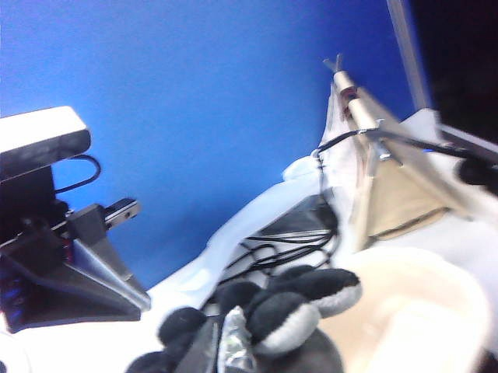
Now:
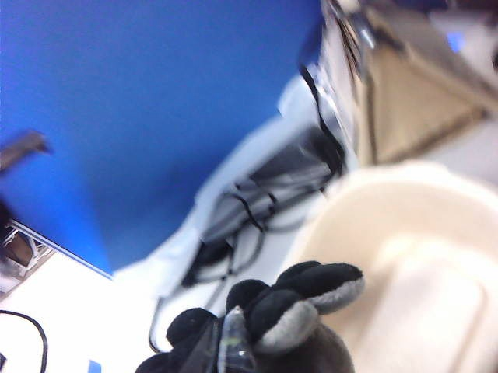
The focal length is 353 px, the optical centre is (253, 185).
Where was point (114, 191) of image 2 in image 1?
[136, 229]
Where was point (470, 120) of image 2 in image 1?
[437, 212]
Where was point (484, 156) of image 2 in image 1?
[447, 240]
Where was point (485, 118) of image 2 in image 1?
[448, 212]
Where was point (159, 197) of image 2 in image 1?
[172, 238]
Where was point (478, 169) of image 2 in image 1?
[443, 248]
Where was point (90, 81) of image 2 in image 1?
[140, 136]
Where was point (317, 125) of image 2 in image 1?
[321, 197]
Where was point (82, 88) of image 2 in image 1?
[132, 142]
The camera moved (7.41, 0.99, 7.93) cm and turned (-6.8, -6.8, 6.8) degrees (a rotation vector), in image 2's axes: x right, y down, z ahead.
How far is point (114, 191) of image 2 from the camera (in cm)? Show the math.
Match in image 1: (136, 229)
Lens distortion: small
Corrected for the turn = (136, 229) rotated by (6.8, 6.8, -6.8) degrees = (185, 197)
Shift in x = 185 - 114 = 71 px
Pixels from centre = 185 - 253 = -68 px
Depth = (focal length * move right - pixels from centre * move ahead) / shift = (353 * 7.41 - (-68) * 7.93) / 71 = (2615.73 - (-539.24)) / 71 = 3154.97 / 71 = 44.4 cm
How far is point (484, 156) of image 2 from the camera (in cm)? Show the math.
Match in image 1: (447, 240)
Lens distortion: small
Corrected for the turn = (447, 240) rotated by (6.8, 6.8, -6.8) degrees = (507, 173)
Shift in x = 507 - 484 = 23 px
Pixels from centre = 507 - 253 = 254 px
Depth = (focal length * move right - pixels from centre * move ahead) / shift = (353 * 7.41 - 254 * 7.93) / 23 = (2615.73 - 2014.22) / 23 = 601.51 / 23 = 26.2 cm
